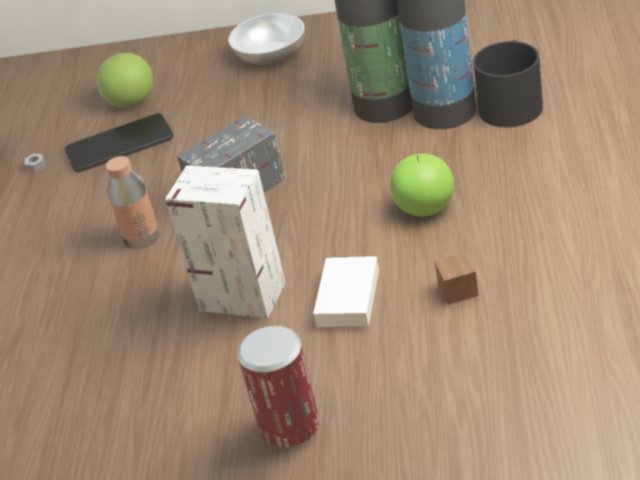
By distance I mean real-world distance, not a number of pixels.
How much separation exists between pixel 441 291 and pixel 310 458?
28.0 centimetres

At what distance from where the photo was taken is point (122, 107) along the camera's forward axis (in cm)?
194.9

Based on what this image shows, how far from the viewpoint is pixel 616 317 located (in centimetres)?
143.8

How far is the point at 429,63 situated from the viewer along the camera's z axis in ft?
5.622

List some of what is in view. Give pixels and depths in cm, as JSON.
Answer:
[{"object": "box", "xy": [346, 292], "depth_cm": 151.3}, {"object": "mug", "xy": [508, 91], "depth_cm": 171.8}]

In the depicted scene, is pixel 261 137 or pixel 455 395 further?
pixel 261 137

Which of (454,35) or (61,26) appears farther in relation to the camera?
(61,26)

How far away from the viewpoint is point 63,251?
1.707 metres

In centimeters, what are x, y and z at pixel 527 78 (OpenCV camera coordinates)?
(27.5, -21.4, 171.3)

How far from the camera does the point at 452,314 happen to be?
4.879 ft

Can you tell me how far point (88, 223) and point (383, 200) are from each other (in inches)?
15.83

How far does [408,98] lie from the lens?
5.945ft

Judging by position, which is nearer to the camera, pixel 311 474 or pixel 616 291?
pixel 311 474

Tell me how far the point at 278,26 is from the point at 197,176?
617 mm

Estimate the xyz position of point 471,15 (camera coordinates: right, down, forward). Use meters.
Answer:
(0.235, -0.348, 2.004)

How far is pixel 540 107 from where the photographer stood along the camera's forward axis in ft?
5.779

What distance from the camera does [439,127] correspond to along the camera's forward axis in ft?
5.829

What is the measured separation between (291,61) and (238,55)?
82mm
